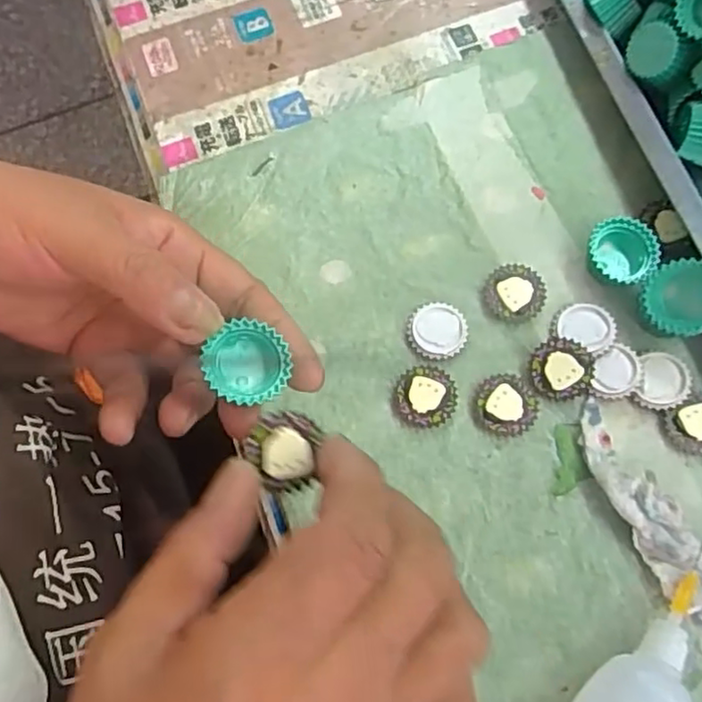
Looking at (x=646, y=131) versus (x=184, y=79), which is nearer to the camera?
(x=646, y=131)

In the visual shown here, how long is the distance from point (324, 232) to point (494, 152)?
0.099m

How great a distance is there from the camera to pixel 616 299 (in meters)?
0.312

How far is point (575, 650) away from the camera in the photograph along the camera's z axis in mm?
268

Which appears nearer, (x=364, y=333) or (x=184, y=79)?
(x=364, y=333)

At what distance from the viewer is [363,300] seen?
1.031ft

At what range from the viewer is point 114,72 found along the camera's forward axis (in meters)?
0.359

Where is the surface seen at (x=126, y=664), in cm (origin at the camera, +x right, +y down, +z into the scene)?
(-6.0, 8.4, 17.3)

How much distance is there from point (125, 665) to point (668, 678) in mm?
196

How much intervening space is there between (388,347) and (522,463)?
81 millimetres

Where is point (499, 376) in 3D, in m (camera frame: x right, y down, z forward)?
(0.068, 0.012, 0.297)

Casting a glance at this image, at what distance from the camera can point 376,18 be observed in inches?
14.15

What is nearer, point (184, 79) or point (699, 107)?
point (699, 107)

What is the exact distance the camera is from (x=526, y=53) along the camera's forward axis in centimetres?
35.0

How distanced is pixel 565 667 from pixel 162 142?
12.39 inches

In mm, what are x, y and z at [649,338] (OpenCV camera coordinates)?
(141, -6, 305)

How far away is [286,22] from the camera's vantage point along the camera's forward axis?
0.358 meters

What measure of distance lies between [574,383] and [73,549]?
0.225 m

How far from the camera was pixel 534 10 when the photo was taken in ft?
1.178

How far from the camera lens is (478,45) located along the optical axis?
1.161 ft

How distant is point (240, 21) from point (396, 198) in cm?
13.9
